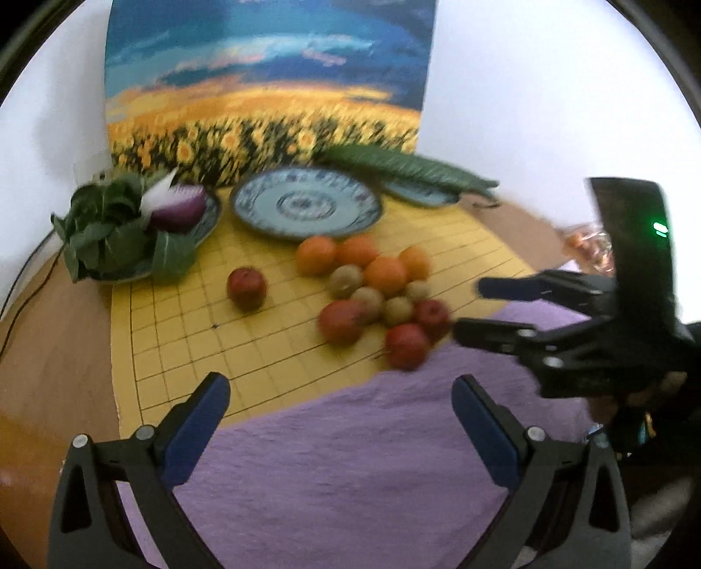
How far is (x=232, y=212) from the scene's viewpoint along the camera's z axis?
252 millimetres

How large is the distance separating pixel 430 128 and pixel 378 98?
142mm

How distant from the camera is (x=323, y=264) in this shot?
0.22 meters

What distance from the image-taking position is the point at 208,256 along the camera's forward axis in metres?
0.23

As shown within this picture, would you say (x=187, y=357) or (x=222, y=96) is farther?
(x=222, y=96)

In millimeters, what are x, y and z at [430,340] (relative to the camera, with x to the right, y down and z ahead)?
(66, 31, 184)

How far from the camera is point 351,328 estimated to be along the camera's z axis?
171mm

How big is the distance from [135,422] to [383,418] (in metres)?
0.16

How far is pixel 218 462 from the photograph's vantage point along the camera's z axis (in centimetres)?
11.7

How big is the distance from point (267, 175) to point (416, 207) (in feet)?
0.68

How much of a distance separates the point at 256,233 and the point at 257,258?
1.58 inches

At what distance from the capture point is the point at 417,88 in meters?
0.34

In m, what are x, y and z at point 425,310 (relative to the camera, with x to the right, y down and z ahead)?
(0.063, 0.009, 0.187)

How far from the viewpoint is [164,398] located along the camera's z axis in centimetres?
13.9

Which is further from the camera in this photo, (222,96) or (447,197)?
(447,197)

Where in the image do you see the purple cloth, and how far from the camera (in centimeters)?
(332, 460), 12.8 centimeters

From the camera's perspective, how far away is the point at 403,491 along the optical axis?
117 millimetres

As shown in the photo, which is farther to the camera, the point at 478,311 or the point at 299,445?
the point at 478,311
